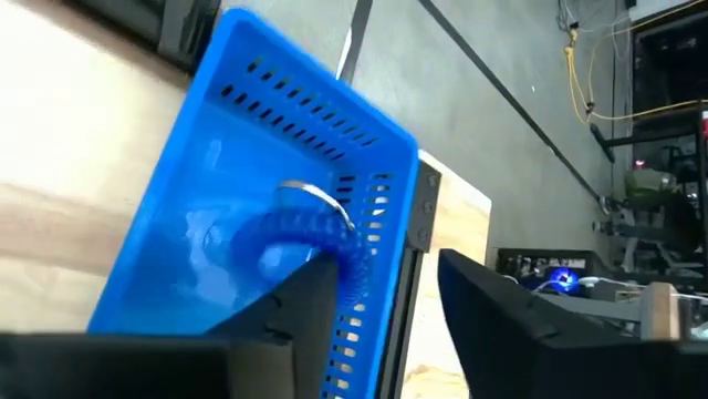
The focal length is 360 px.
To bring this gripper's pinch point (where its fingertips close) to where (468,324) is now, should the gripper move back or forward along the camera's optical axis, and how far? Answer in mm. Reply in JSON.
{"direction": "back", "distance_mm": 26}

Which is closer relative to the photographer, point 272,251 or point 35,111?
point 35,111

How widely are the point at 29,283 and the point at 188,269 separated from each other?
5.4 cm

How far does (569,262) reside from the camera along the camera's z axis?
5.879ft

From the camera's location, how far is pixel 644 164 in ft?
11.992

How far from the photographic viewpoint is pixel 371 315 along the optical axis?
17.1 centimetres

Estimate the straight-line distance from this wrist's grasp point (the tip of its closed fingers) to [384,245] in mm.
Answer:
72

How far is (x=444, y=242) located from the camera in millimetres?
304

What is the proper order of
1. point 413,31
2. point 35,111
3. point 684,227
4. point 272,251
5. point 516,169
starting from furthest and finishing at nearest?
point 684,227 → point 516,169 → point 413,31 → point 272,251 → point 35,111

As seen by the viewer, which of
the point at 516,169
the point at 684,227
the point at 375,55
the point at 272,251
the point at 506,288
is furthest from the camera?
the point at 684,227

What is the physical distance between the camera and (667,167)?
11.321 feet

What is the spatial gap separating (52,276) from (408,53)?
172.0 centimetres

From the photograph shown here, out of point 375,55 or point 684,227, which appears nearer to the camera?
point 375,55

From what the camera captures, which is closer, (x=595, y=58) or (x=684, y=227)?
(x=684, y=227)

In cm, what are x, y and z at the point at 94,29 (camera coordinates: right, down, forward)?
(-10.8, -7.2, 14.8)

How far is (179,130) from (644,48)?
5491mm

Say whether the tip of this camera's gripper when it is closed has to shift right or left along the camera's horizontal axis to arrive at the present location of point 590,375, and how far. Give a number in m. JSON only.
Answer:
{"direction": "right", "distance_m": 0.020}

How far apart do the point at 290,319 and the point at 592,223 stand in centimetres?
394.3

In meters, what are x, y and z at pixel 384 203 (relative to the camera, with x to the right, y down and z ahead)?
(0.016, 0.000, 0.192)

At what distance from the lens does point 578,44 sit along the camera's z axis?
333.9 cm

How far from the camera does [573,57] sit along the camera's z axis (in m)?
3.251

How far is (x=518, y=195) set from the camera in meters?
2.315

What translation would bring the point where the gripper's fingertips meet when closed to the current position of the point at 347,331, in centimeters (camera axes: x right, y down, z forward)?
(-1.4, 4.4, 6.5)

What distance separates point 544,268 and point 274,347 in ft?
6.797

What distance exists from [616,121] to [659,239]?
1564mm

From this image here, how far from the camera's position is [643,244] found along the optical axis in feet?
11.013

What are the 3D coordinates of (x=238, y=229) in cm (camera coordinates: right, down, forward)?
(-5.8, 1.3, 17.8)
